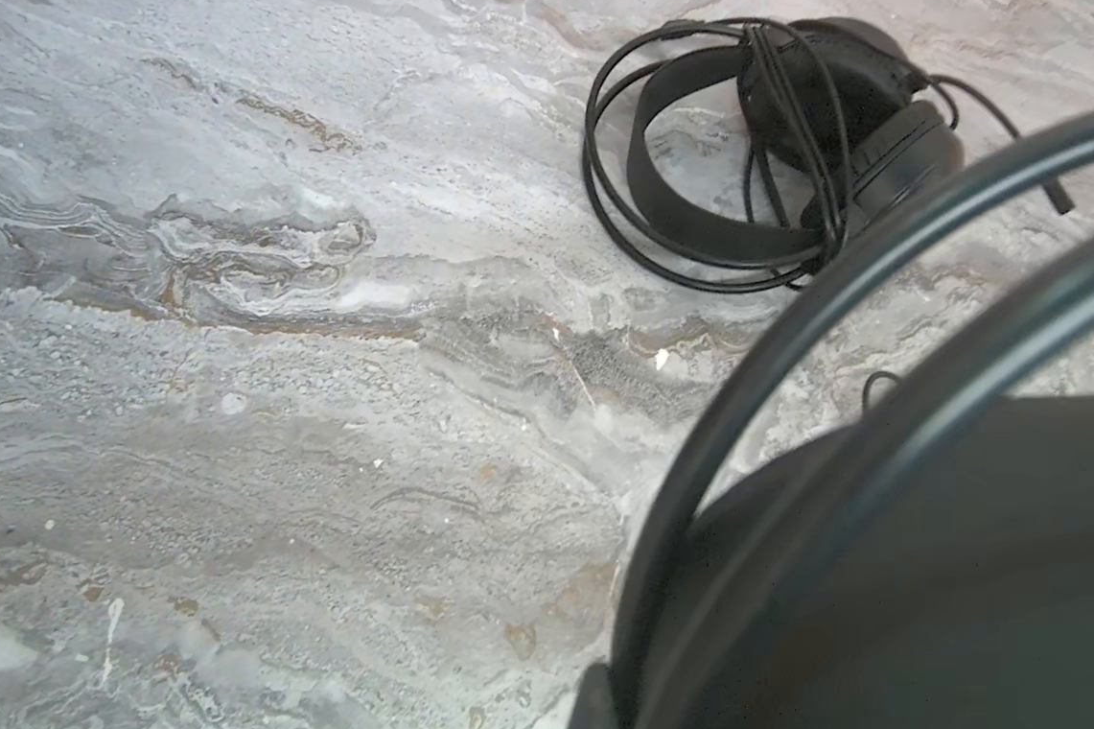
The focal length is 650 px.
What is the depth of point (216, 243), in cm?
33.0
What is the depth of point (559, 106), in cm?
43.1
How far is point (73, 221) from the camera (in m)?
0.316
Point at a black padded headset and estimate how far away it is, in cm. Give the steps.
Position in the image: (831, 83)
Opposite edges: (607, 232), (895, 41)
Size in the image = √((895 - 607)² + (232 - 41)²) = 346 px
Actual size ≈ 20.5 cm
Distance = focal length × actual size / size in the image = 650 × 20.5 / 346 = 38.5 cm
